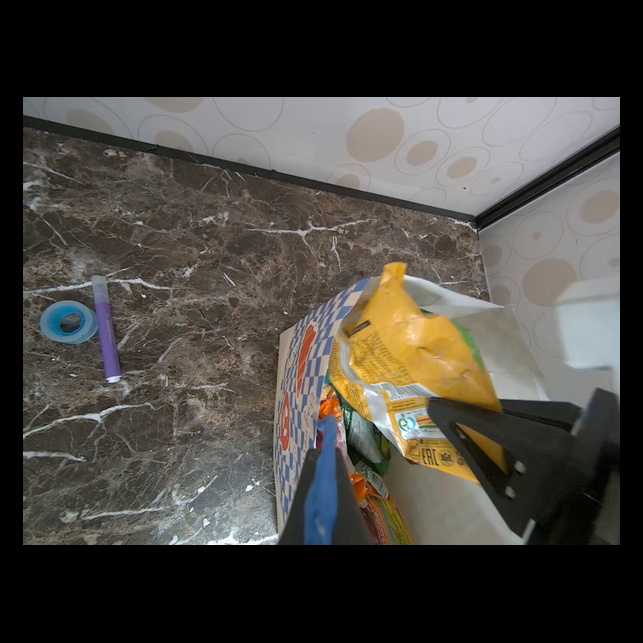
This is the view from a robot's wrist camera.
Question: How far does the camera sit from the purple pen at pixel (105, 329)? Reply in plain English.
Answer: The image puts the purple pen at pixel (105, 329) at a depth of 324 mm.

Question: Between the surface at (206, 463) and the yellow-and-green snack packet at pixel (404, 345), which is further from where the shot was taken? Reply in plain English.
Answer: Of the yellow-and-green snack packet at pixel (404, 345) and the surface at (206, 463), the more distant from the viewpoint is the surface at (206, 463).

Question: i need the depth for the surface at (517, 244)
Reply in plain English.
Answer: From the viewpoint of this photo, the surface at (517, 244) is 647 mm away.

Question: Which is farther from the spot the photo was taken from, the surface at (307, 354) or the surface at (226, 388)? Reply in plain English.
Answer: As for the surface at (307, 354) and the surface at (226, 388), the farther away is the surface at (226, 388).

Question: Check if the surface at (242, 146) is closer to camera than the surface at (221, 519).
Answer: nope

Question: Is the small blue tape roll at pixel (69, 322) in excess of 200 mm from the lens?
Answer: yep

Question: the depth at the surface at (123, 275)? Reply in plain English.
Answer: The camera is separated from the surface at (123, 275) by 355 mm.

